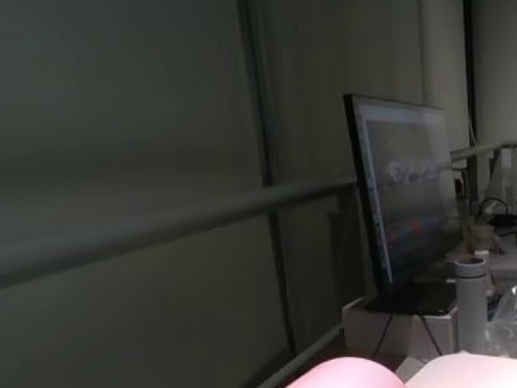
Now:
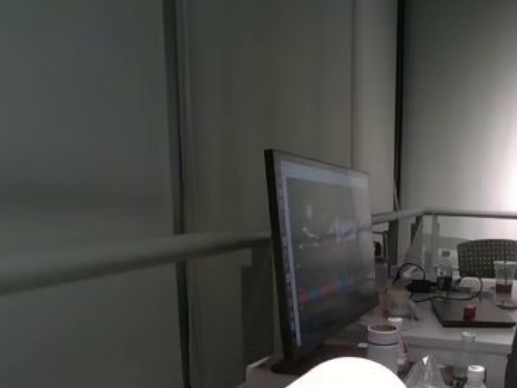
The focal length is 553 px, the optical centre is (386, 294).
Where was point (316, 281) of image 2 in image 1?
[402, 222]
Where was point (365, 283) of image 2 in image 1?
[448, 221]
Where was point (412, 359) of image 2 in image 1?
[500, 291]
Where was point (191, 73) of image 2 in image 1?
[265, 29]
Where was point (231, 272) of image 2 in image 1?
[319, 219]
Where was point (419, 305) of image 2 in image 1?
[504, 239]
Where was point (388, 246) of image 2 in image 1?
[468, 183]
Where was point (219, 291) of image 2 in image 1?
[310, 239]
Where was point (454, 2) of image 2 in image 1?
out of view
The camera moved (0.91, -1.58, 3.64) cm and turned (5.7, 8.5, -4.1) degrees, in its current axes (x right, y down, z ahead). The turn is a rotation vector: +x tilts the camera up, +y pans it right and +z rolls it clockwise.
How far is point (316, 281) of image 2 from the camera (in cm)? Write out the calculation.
In image 1: (402, 222)
Lens distortion: small
Corrected for the turn = (402, 222) rotated by (-5.7, -8.5, 4.1) degrees = (323, 276)
Shift in x = 323 − 316 = 7 px, too small to triangulate
Estimated depth ≈ 108.9 cm
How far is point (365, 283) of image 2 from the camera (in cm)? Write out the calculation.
In image 1: (448, 221)
Lens distortion: small
Corrected for the turn = (448, 221) rotated by (-5.7, -8.5, 4.1) degrees = (369, 278)
Shift in y = 278 − 283 = -5 px, too small to triangulate
Estimated depth ≈ 146.6 cm
